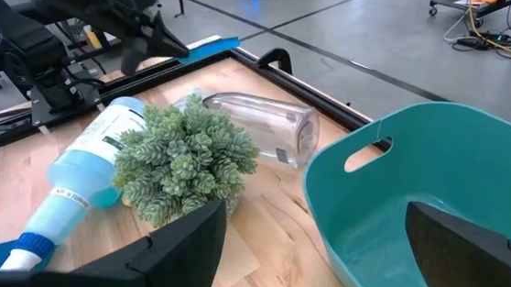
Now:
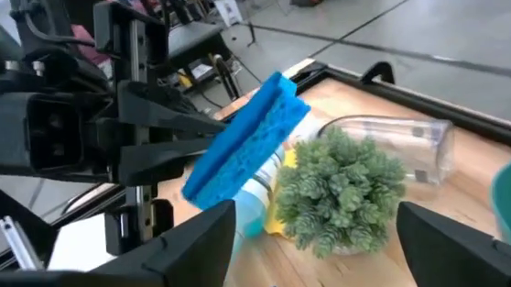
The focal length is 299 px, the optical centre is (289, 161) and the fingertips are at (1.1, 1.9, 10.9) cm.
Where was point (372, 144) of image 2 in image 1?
[224, 117]
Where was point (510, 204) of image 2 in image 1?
[329, 183]
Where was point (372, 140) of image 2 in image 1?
[225, 113]
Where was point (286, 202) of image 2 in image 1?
[120, 165]
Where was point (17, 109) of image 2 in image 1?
out of view
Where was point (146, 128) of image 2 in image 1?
out of view
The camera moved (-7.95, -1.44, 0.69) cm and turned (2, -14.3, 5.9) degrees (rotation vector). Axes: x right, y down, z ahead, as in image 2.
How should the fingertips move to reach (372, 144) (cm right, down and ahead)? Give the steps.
In image 1: (224, 117)
Lens distortion: small
With the camera's turn undone = (224, 117) rotated by (-2, 14.3, -5.9) degrees = (296, 131)
Disparity in x = 296 - 372 = -76 px
Pixels from centre = 296 - 289 = 7 px
Depth = (focal length · move right - pixels from centre · move ahead) / disparity = (299 · (-7.95) - 7 · 0.69) / (-76) = (-2377.05 - 4.83) / (-76) = -2381.88 / (-76) = 31.3 cm
Right of the camera = (x - centre x) · depth / focal length = (372 - 289) · 31.3 / 299 = 8.7 cm
Down from the camera = (y - centre y) · depth / focal length = (144 - 161) · 31.3 / 299 = -1.8 cm
Offset = (right, down, depth) - fingertips = (8.7, -1.8, 31.3) - (1.1, 1.9, 10.9) = (7.6, -3.7, 20.4) cm
If I closed now, would that point be between the fingertips? no
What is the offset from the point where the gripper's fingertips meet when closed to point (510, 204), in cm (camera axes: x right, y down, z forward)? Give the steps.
In image 1: (329, 183)
Lens distortion: small
With the camera's turn undone = (329, 183) rotated by (-2, 14.3, -5.9) degrees = (412, 187)
Disparity in x = 412 - 510 = -98 px
Pixels from centre = 412 - 289 = 123 px
Depth = (focal length · move right - pixels from centre · move ahead) / disparity = (299 · (-7.95) - 123 · 0.69) / (-98) = (-2377.05 - 84.87) / (-98) = -2461.92 / (-98) = 25.1 cm
Right of the camera = (x - centre x) · depth / focal length = (510 - 289) · 25.1 / 299 = 18.6 cm
Down from the camera = (y - centre y) · depth / focal length = (204 - 161) · 25.1 / 299 = 3.6 cm
Offset = (right, down, depth) - fingertips = (18.6, 3.6, 25.1) - (1.1, 1.9, 10.9) = (17.5, 1.7, 14.2) cm
If I closed now, would that point be between the fingertips? no
